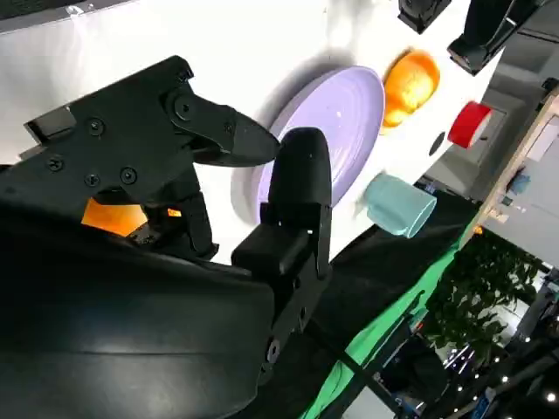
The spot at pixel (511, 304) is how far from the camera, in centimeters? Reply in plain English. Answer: The spot at pixel (511, 304) lies at roughly 389 cm from the camera.
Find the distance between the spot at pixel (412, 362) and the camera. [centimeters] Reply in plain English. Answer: Along the camera's viewing axis, the spot at pixel (412, 362) is 298 cm out.
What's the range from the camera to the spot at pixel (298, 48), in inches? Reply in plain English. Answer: Looking through the camera, the spot at pixel (298, 48) is about 10 in away.
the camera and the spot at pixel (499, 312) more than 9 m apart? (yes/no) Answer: no
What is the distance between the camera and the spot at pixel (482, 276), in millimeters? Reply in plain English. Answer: The spot at pixel (482, 276) sits 3667 mm from the camera.
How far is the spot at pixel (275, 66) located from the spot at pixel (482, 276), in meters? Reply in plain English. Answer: Measured in 3D, the distance from the spot at pixel (275, 66) to the spot at pixel (482, 276) is 4.13 m.
